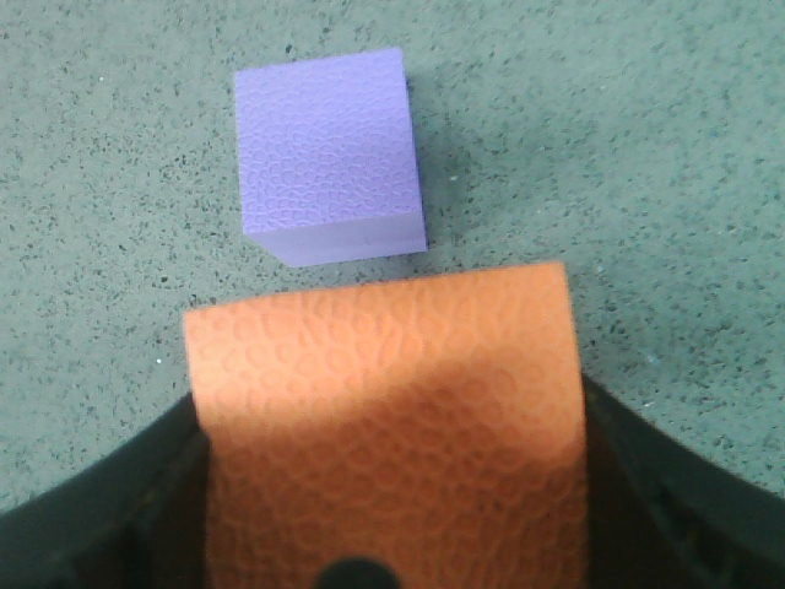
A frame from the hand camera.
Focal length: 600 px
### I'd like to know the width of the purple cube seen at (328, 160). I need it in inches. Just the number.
2.3

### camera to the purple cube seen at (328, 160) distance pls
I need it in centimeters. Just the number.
20.0

